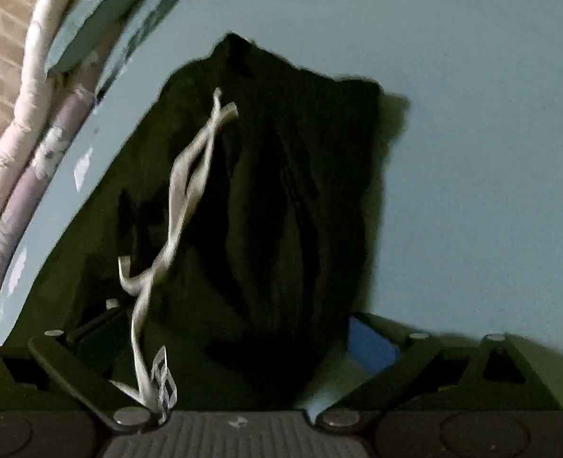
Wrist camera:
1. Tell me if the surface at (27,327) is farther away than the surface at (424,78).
Yes
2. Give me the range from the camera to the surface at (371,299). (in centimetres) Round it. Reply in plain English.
In camera coordinates, the surface at (371,299) has a depth of 14 cm.
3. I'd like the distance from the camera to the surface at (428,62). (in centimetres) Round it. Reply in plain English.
The surface at (428,62) lies at roughly 17 cm from the camera.
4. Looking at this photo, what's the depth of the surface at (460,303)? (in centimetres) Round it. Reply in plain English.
Seen from the camera, the surface at (460,303) lies at a depth of 12 cm.
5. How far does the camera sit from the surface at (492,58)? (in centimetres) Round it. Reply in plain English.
The surface at (492,58) lies at roughly 15 cm from the camera.
